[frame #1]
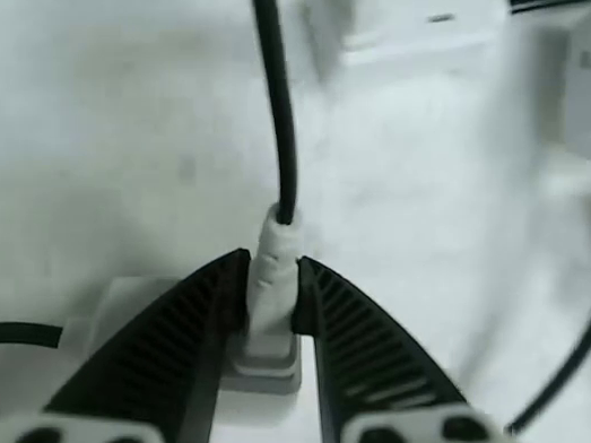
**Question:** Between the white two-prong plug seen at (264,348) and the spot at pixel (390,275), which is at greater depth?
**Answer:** spot at pixel (390,275)

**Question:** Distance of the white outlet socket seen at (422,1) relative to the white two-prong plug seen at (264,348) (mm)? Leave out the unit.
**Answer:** 116

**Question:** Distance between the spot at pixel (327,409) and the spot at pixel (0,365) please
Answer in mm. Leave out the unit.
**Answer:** 96

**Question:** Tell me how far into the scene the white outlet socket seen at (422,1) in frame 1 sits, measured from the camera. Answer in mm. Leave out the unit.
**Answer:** 161

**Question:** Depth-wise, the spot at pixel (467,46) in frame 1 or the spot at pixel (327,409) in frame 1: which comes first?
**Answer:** spot at pixel (327,409) in frame 1

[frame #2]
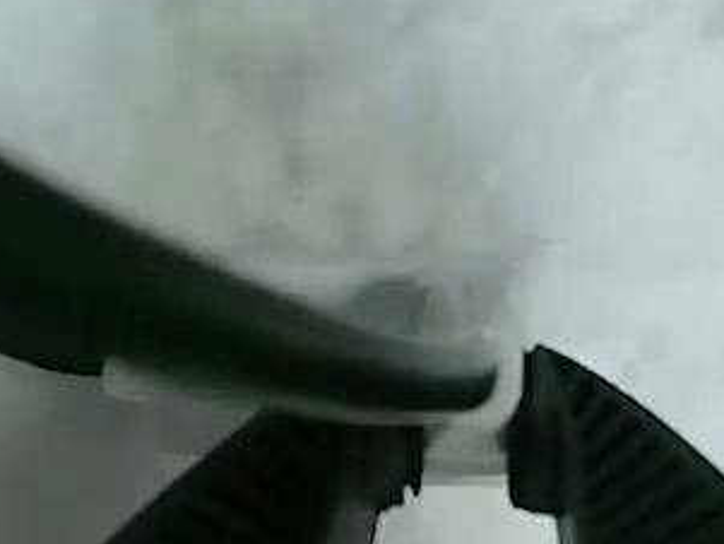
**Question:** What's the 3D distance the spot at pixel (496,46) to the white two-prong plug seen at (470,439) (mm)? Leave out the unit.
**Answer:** 69

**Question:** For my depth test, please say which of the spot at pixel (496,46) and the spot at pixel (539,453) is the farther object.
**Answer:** spot at pixel (496,46)

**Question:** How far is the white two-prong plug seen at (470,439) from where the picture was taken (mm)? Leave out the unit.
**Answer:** 126

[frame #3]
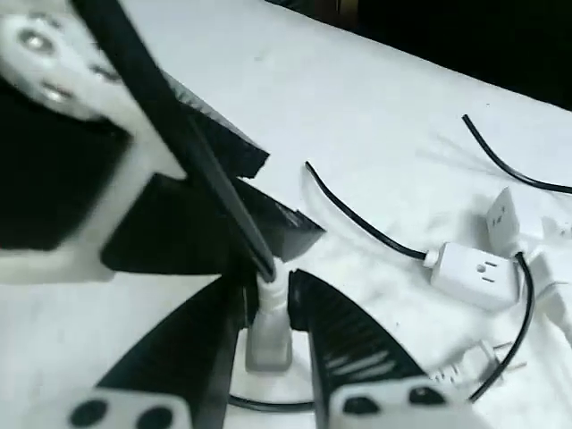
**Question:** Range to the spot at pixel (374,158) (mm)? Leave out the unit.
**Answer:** 341

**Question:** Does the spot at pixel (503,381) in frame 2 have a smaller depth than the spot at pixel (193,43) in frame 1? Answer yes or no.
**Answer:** yes

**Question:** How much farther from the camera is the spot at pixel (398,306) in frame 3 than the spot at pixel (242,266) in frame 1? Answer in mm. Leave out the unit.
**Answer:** 117

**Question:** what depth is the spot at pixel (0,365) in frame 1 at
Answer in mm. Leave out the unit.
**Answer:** 137

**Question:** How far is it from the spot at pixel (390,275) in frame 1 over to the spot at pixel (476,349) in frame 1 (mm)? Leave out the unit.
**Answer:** 32

